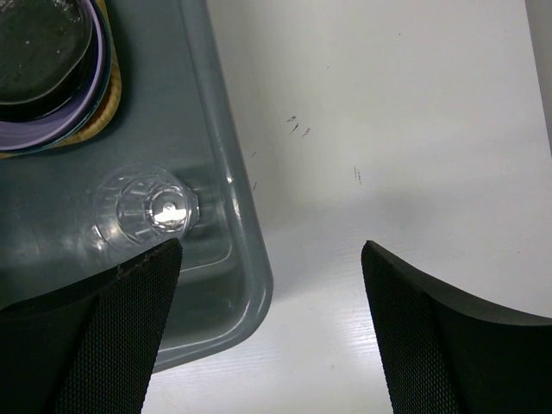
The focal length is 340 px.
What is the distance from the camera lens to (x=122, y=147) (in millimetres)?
377

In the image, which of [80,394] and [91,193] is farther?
[91,193]

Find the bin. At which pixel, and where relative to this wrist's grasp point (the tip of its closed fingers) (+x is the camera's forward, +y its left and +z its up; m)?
(232, 224), offset (0.095, 0.031, 0.005)

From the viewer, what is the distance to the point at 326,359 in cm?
38.7

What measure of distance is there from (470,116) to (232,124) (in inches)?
11.64

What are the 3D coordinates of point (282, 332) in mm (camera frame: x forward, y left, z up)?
(386, 1, -146)

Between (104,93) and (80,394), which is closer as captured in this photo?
(80,394)

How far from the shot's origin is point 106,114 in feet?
1.15

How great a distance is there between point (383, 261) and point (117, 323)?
0.09m

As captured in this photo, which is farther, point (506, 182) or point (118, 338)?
point (506, 182)

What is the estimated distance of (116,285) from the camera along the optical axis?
9.5cm

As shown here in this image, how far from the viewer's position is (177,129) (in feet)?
1.24

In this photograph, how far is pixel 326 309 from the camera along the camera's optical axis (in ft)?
1.27

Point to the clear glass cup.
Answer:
[146, 211]

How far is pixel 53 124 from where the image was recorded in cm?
33.0

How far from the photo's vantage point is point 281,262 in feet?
1.26

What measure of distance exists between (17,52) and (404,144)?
16.39 inches

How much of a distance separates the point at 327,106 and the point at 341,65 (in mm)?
50

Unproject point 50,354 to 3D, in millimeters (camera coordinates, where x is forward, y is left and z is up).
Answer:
(68, 47, -31)
